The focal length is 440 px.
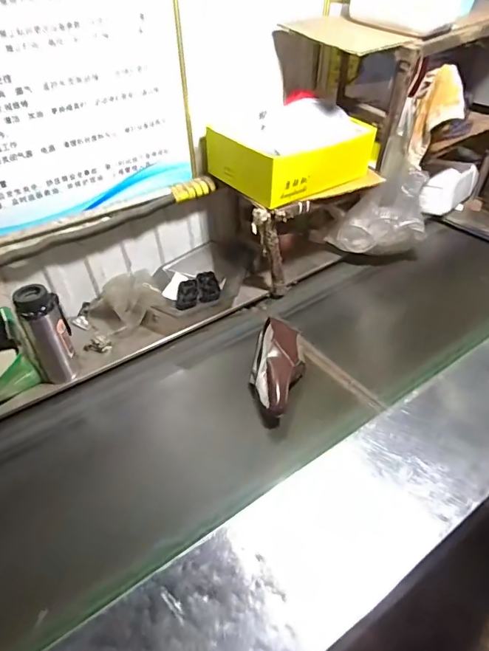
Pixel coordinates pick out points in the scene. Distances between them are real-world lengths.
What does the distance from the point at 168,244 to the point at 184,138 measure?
0.961ft

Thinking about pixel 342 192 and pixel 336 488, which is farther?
pixel 342 192

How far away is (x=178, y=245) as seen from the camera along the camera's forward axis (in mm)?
1282

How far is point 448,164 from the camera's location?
1552mm

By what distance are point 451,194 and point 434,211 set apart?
0.228 feet

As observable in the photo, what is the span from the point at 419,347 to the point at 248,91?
89.8 cm

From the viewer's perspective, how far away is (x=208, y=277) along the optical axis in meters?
1.259

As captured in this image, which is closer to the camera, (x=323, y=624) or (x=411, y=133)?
(x=323, y=624)

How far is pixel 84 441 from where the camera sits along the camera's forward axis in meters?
0.957

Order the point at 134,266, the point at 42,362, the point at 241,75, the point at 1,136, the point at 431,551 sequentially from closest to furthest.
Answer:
the point at 431,551 < the point at 1,136 < the point at 42,362 < the point at 241,75 < the point at 134,266

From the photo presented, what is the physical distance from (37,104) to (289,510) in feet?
2.937

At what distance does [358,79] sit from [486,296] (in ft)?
2.361

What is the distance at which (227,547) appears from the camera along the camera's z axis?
690 millimetres

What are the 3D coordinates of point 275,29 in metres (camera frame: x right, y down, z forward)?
(0.075, -0.703, 1.055)

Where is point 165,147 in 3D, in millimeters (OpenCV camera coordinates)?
(-193, -437, 1092)

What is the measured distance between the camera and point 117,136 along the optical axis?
100.1 centimetres

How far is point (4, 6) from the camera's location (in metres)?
0.747

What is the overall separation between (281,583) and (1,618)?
1.725 feet

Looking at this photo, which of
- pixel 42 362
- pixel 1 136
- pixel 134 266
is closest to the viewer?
pixel 1 136

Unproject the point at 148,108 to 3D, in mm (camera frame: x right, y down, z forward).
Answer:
(-217, -488, 1000)

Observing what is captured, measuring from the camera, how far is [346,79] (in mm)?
1129

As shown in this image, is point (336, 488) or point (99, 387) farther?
point (99, 387)

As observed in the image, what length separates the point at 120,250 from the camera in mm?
1191
